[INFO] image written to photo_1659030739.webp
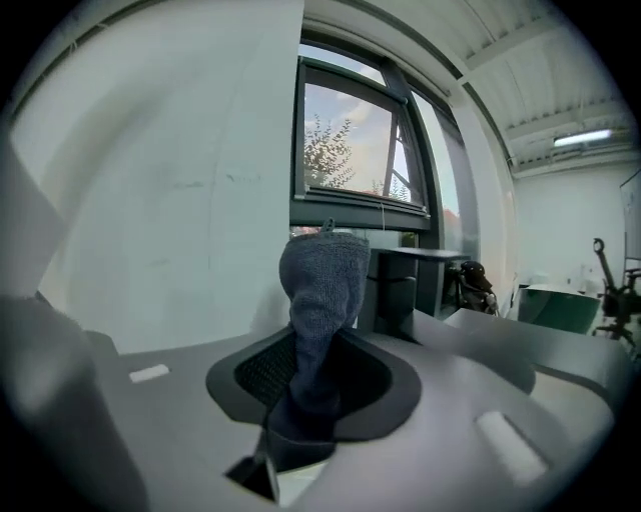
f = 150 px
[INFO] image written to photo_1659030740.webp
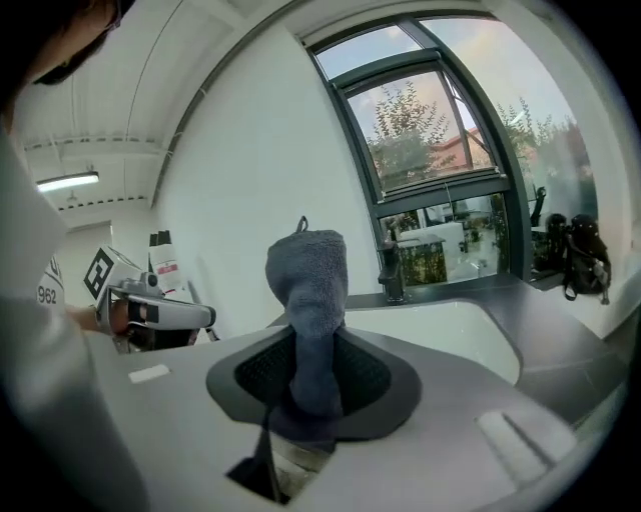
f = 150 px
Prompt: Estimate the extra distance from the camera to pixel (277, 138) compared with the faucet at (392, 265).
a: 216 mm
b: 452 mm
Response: a

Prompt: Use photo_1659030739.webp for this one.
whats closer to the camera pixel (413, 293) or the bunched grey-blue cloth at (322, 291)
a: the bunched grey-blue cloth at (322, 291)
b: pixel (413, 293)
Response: a

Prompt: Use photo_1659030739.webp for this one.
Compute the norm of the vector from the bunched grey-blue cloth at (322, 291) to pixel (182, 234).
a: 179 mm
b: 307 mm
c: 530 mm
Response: a

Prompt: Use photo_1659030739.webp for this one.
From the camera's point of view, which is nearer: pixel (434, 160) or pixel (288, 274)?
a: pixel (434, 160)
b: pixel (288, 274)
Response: b

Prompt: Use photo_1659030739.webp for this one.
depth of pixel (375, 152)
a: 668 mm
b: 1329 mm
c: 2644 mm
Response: a

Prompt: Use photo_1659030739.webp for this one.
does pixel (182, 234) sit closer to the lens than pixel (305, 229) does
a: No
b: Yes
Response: b

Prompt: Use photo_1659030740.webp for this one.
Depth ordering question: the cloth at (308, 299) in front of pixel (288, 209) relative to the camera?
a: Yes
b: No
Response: a

